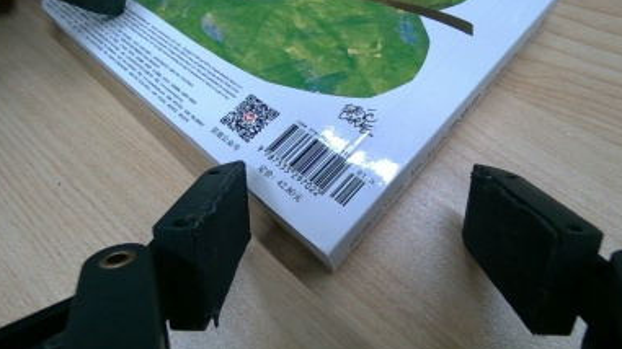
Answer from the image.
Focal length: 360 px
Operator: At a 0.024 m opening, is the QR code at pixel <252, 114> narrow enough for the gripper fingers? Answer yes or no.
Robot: Yes.
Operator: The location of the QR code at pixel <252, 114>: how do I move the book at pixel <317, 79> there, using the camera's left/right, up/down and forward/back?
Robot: Left: 0.019 m, then down: 0.011 m, then back: 0.003 m.
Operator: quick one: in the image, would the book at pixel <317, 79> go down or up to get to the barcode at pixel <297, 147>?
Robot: Down.
